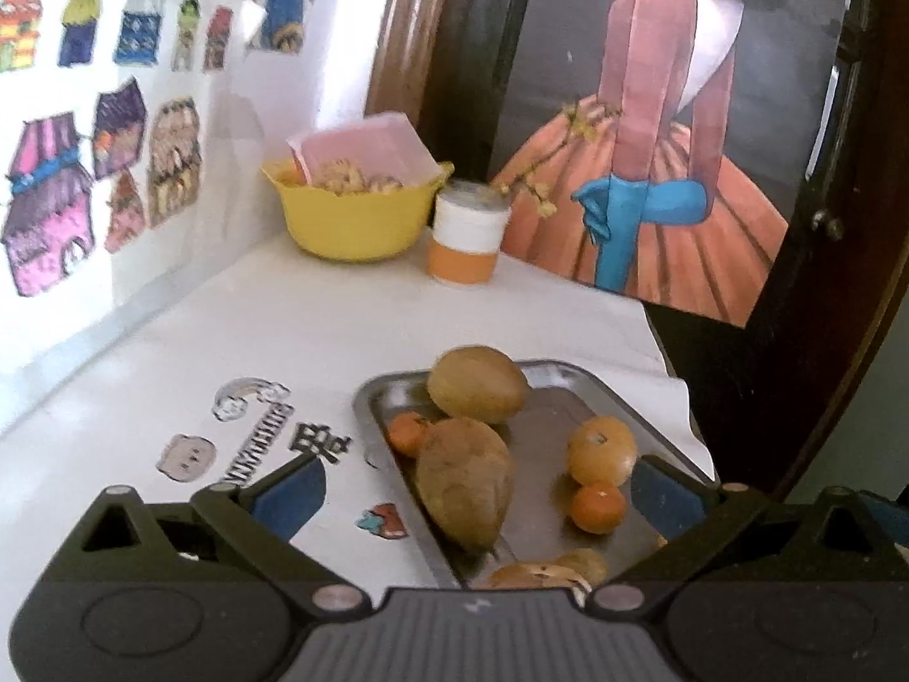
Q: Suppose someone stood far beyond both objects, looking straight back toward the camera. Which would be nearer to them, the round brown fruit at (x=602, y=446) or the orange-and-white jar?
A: The orange-and-white jar
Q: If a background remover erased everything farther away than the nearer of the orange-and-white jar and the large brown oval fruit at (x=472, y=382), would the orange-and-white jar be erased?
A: Yes
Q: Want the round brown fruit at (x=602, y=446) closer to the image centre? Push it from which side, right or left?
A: Right
